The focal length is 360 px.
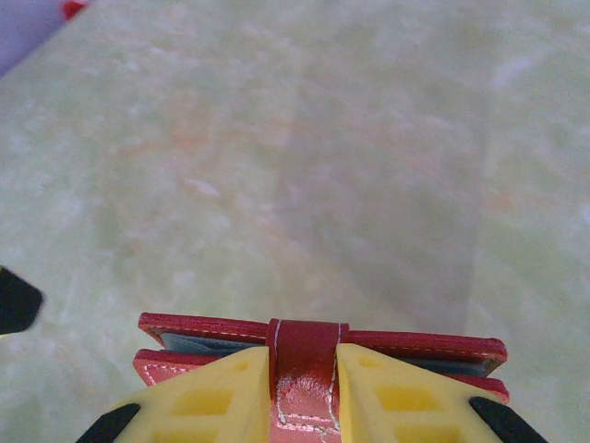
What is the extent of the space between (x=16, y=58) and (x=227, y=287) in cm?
39.5

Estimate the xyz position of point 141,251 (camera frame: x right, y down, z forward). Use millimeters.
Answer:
(-99, 19, 233)

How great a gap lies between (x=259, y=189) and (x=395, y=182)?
8.2 centimetres

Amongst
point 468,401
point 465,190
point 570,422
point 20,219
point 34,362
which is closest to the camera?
point 468,401

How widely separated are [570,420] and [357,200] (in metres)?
0.132

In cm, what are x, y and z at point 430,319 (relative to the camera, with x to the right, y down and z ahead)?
(6.4, 4.6, 16.8)

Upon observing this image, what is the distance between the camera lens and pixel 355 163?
0.214 meters

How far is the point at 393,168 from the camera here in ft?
0.674

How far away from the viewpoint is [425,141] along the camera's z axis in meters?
0.206

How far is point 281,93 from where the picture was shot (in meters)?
0.253

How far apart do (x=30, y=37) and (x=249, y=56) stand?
0.290 metres

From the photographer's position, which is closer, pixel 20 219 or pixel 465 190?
pixel 465 190

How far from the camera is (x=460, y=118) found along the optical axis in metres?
0.206

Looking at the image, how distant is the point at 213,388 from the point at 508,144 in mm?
193

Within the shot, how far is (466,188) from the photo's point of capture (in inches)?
7.42

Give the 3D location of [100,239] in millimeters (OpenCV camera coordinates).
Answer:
(-135, 12, 247)

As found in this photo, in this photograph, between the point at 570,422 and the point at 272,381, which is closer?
the point at 272,381

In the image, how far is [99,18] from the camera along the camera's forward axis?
1.216ft

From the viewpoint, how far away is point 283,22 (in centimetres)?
28.4

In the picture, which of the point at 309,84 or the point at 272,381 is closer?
the point at 272,381

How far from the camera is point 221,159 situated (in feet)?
0.803

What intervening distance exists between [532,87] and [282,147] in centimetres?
14.9

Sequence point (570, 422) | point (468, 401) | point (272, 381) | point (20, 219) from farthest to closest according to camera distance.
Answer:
point (20, 219) → point (570, 422) → point (272, 381) → point (468, 401)
